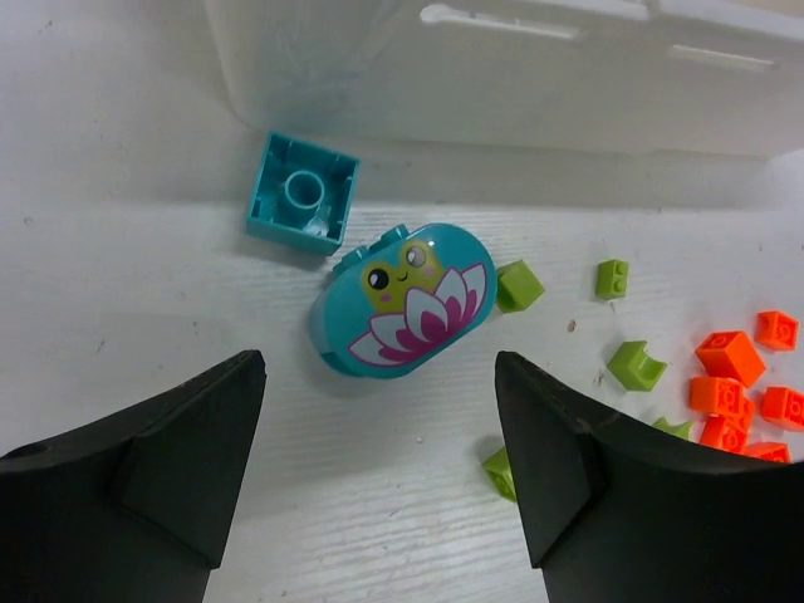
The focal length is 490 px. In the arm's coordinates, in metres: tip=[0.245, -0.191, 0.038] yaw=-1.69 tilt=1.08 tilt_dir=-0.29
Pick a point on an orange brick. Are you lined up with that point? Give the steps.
Orange brick: at (726, 354)
Spot straight below the gripper: (384, 362)
Error right in the image: about 0.164 m
Error up in the image: about 0.007 m
Image right, in the arm's axes = (cos(yaw), sin(yaw)) = (cos(-1.69), sin(-1.69)) = (-0.119, -0.993)
Image up, in the arm's axes = (-sin(yaw), cos(yaw)) = (0.993, -0.119)
Move = error right * image right + error up * image up = 0.164 * (-0.119, -0.993) + 0.007 * (0.993, -0.119) = (-0.013, -0.164) m
Target = tip + move = (0.245, -0.191) + (-0.013, -0.164) = (0.232, -0.355) m
Length of the move = sqrt((-0.013)^2 + (-0.164)^2) = 0.165 m
Lined up (within 0.02 m)? 0.165 >= 0.02, so no
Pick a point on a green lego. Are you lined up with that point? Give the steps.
Green lego: at (635, 369)
Spot straight below the gripper: (384, 362)
Error right in the image: about 0.115 m
Error up in the image: about 0.000 m
Image right, in the arm's axes = (cos(yaw), sin(yaw)) = (cos(-1.69), sin(-1.69)) = (-0.119, -0.993)
Image up, in the arm's axes = (-sin(yaw), cos(yaw)) = (0.993, -0.119)
Move = error right * image right + error up * image up = 0.115 * (-0.119, -0.993) + 0.000 * (0.993, -0.119) = (-0.014, -0.114) m
Target = tip + move = (0.245, -0.191) + (-0.014, -0.114) = (0.231, -0.305) m
Length of the move = sqrt((-0.014)^2 + (-0.114)^2) = 0.115 m
Lined up (within 0.02 m)? 0.115 >= 0.02, so no
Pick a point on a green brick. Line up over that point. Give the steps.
Green brick: at (612, 273)
Spot straight below the gripper: (384, 362)
Error right in the image: about 0.108 m
Error up in the image: about 0.041 m
Image right, in the arm's axes = (cos(yaw), sin(yaw)) = (cos(-1.69), sin(-1.69)) = (-0.119, -0.993)
Image up, in the arm's axes = (-sin(yaw), cos(yaw)) = (0.993, -0.119)
Move = error right * image right + error up * image up = 0.108 * (-0.119, -0.993) + 0.041 * (0.993, -0.119) = (0.028, -0.112) m
Target = tip + move = (0.245, -0.191) + (0.028, -0.112) = (0.273, -0.303) m
Length of the move = sqrt(0.028^2 + (-0.112)^2) = 0.115 m
Already lined up (within 0.02 m)? 0.115 >= 0.02, so no
